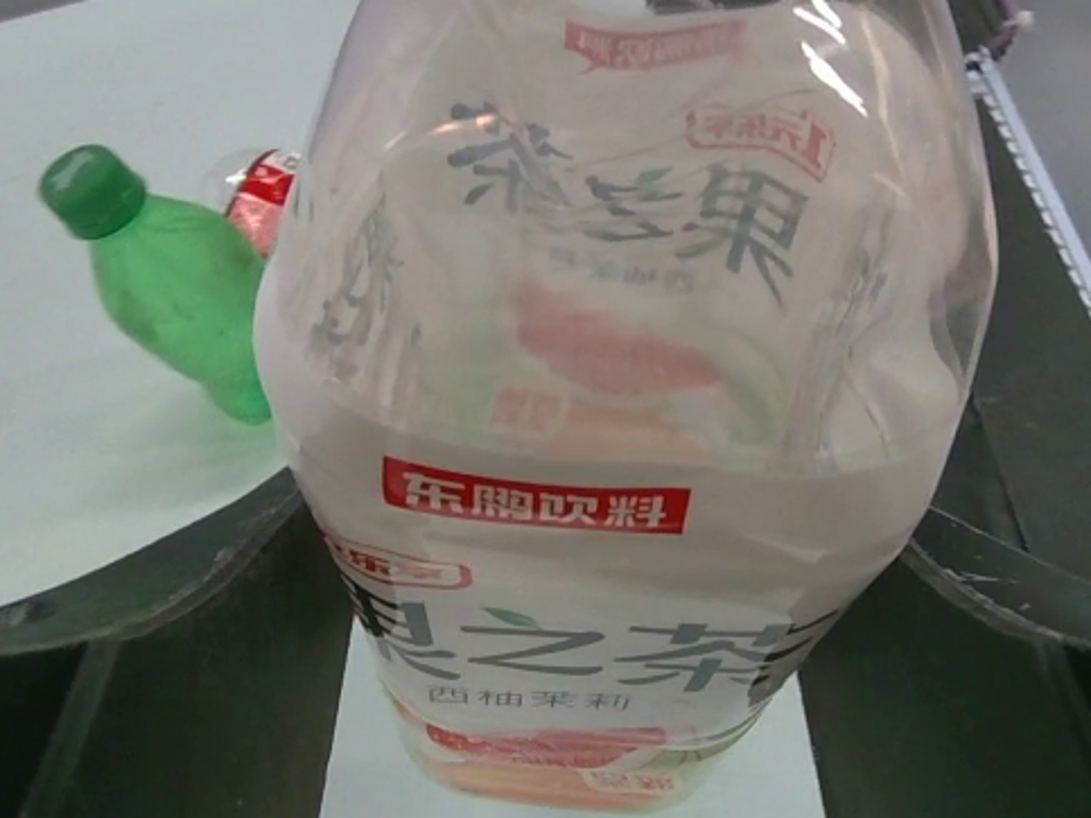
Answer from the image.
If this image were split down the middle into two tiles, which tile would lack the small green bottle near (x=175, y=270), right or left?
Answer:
right
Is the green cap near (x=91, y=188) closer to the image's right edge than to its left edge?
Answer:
no
